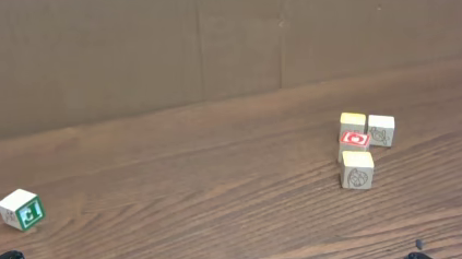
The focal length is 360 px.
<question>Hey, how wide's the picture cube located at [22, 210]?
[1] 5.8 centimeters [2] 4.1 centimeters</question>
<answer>2</answer>
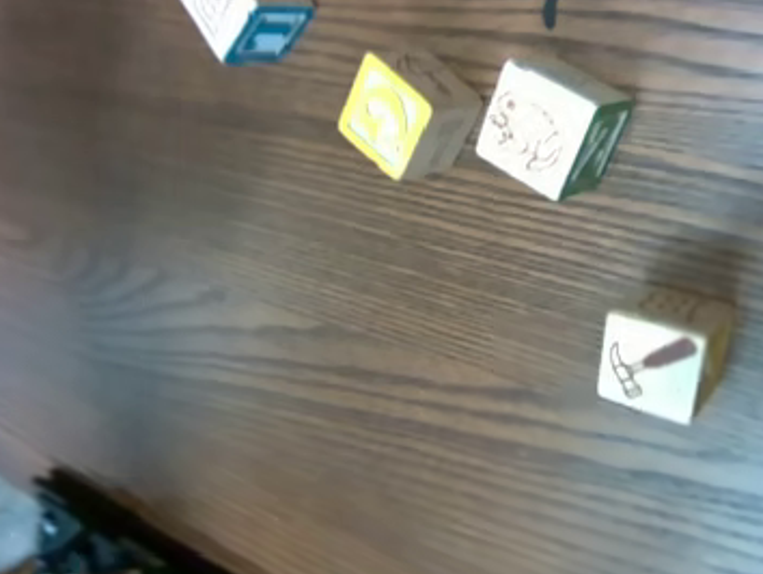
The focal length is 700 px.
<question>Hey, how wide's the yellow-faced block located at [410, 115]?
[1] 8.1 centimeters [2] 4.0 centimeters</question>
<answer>2</answer>
